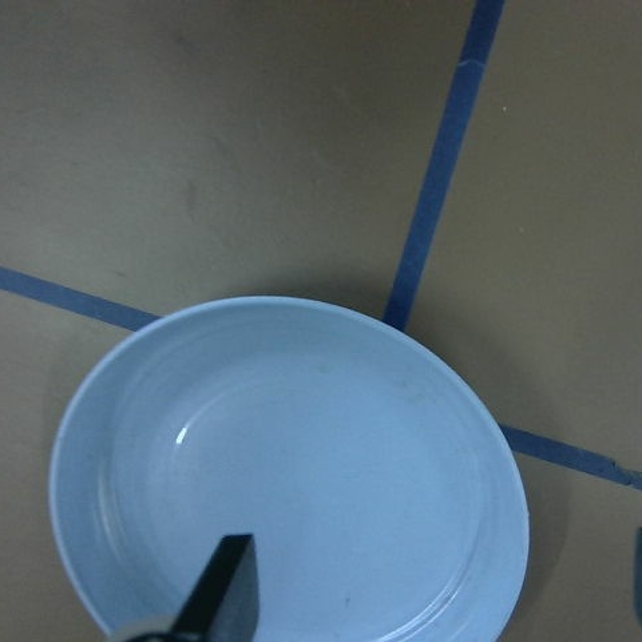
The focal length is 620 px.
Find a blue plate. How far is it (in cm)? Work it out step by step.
Location: (290, 421)
Edges: (51, 469), (516, 469)
Apparent span = 516 − 51 = 465 px
Physical span ≈ 18.8 cm
Depth = focal length × physical span ÷ apparent span = 620 × 18.8 ÷ 465 = 25.1 cm
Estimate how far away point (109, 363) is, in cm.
24.2
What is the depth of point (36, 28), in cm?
23.9
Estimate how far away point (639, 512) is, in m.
0.259
